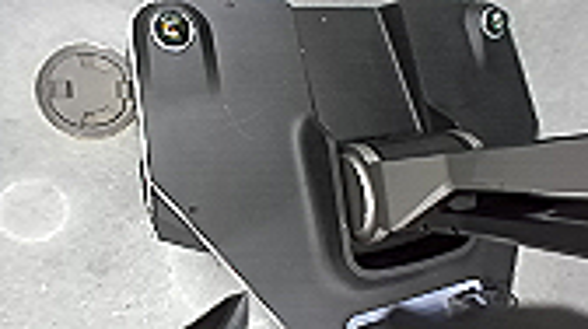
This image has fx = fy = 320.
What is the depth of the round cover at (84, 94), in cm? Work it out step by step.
Physical size ≈ 18.2 cm
Endpoints: (84, 43), (84, 134)
Size in pixels = 134 − 43 = 91 px
Distance from the camera = focal length × physical size ÷ size in pixels = 320 × 18.2 ÷ 91 = 64.0 cm
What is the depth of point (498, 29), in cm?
55.4
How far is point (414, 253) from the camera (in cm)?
43.5
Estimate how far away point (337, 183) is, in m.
0.38
